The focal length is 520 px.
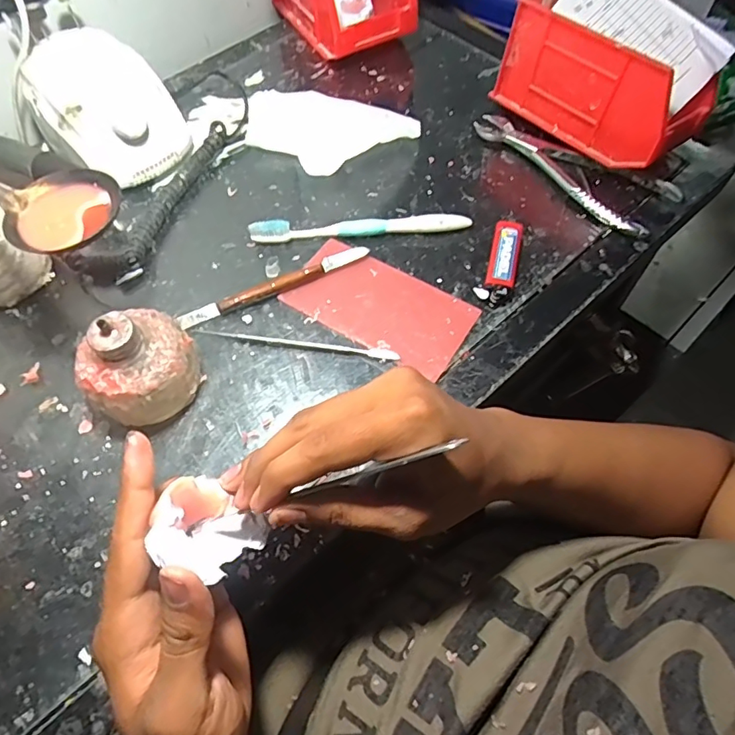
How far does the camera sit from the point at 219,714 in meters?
0.23

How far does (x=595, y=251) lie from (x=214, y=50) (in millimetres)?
485

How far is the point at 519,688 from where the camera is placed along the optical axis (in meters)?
0.27

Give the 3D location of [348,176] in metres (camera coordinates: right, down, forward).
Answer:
(-0.018, -0.179, 0.487)

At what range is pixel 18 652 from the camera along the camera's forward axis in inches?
11.86

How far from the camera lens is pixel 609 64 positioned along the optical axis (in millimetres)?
416

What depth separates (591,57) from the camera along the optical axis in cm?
42.4

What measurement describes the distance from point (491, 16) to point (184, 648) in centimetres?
81.4

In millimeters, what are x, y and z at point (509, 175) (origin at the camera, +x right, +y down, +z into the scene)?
(131, -178, 483)

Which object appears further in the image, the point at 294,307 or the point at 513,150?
the point at 513,150

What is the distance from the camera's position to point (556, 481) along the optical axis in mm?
307

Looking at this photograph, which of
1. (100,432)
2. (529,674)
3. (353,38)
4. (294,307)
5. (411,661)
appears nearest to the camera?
(529,674)

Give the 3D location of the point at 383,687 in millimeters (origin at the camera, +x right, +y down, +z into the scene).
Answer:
(9, 183, 297)

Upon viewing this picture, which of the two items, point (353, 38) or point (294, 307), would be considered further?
point (353, 38)

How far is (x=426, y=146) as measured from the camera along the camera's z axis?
0.50m

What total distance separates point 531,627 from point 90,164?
48.8cm

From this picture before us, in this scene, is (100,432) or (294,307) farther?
(294,307)

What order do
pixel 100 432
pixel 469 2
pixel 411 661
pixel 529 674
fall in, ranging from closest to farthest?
1. pixel 529 674
2. pixel 411 661
3. pixel 100 432
4. pixel 469 2

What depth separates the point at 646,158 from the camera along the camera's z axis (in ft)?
1.40

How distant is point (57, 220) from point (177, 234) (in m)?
0.13

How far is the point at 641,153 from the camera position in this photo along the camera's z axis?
43.0 cm

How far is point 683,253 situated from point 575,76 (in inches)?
12.25

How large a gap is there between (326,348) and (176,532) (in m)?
0.19
